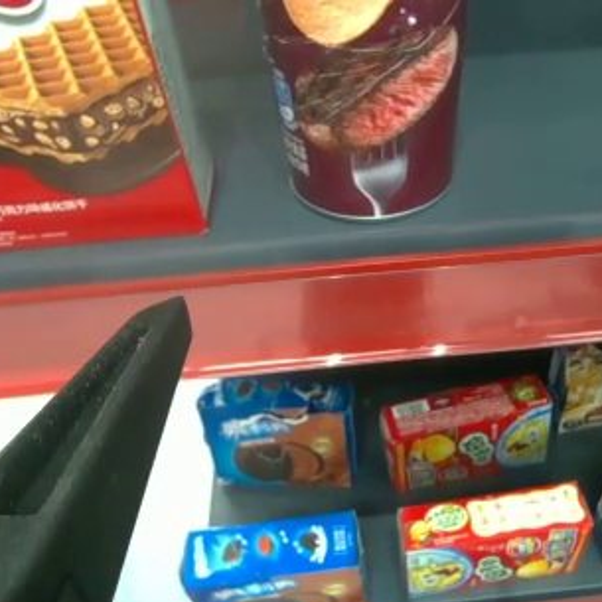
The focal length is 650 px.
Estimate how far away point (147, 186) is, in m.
0.218
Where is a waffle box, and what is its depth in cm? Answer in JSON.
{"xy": [22, 111], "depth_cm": 19.3}
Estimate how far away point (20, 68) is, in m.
0.184
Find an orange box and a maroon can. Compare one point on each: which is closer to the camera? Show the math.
Orange box: pixel (488, 539), depth ≈ 46.7 cm
Maroon can: pixel (364, 56), depth ≈ 19.4 cm
Compare the depths: 19.4 < 46.7
Answer: maroon can
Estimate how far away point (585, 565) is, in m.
0.518
